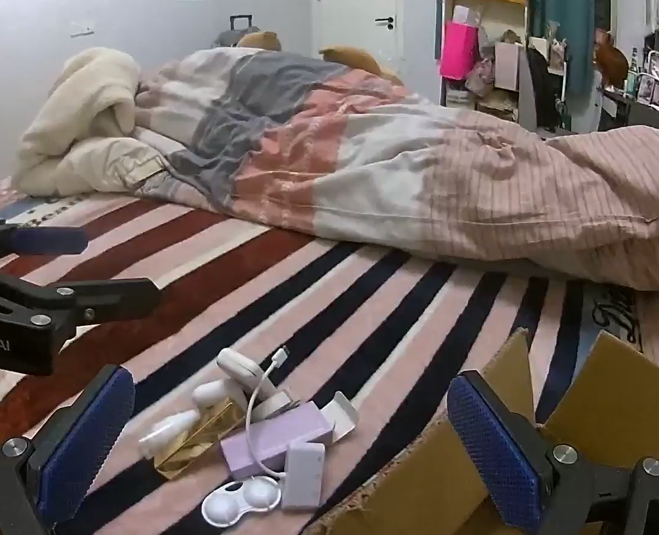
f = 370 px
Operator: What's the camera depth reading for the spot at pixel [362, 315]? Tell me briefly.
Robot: 16.8 inches.
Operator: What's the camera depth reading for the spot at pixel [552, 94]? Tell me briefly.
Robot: 62.9 inches.
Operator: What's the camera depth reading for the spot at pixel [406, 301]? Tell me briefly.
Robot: 17.8 inches.
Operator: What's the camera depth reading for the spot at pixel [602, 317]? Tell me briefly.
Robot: 16.5 inches.
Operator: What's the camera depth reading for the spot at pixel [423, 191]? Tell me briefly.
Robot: 19.3 inches.
